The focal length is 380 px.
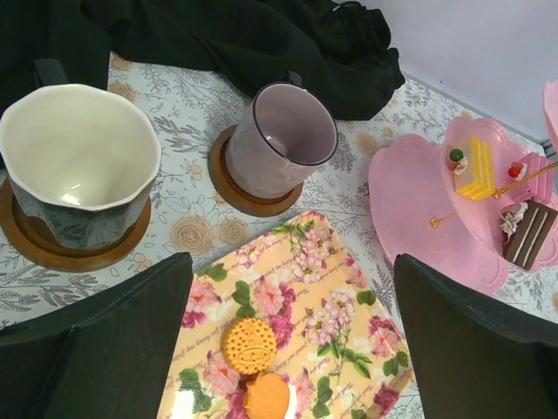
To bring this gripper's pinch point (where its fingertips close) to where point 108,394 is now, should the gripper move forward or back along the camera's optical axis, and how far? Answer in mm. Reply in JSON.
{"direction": "back", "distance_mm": 63}

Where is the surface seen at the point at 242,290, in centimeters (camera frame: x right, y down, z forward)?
(-3.4, 7.6, 35.4)

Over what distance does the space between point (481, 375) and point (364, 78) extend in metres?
0.476

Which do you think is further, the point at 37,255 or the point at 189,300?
the point at 189,300

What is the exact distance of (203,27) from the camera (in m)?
0.441

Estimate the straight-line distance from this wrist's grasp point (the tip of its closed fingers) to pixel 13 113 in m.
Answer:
0.178

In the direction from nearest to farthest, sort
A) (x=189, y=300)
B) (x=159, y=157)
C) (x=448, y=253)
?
(x=159, y=157)
(x=189, y=300)
(x=448, y=253)

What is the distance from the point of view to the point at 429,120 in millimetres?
624

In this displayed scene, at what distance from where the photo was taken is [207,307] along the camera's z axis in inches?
13.15

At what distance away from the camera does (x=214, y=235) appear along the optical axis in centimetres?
36.8

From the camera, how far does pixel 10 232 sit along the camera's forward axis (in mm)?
287

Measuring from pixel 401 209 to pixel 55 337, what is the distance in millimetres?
482

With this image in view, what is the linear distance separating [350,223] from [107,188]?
0.885ft

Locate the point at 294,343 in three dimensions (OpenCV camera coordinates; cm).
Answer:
(1.5, 12.8, 35.6)

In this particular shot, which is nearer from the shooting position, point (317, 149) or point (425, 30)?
point (317, 149)

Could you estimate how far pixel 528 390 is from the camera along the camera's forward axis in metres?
0.061

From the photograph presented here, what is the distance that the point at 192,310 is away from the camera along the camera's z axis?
0.327m

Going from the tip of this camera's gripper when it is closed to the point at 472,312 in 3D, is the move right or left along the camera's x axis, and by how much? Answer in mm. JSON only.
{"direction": "right", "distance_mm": 39}

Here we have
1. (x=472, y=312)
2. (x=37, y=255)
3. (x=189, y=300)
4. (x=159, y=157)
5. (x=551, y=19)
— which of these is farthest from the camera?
(x=551, y=19)

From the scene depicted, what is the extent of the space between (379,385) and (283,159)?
25.5 cm

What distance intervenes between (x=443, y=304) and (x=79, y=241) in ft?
0.789

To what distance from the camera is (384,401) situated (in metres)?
0.369

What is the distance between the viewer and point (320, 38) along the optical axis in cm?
50.3

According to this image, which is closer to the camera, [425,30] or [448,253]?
[448,253]

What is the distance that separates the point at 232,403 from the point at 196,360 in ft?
0.154

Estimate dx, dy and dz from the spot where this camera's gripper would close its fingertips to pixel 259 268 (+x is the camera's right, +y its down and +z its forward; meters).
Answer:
(-0.025, 0.038, 0.223)

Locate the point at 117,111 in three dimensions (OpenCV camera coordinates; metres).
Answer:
(-0.105, -0.064, 0.250)
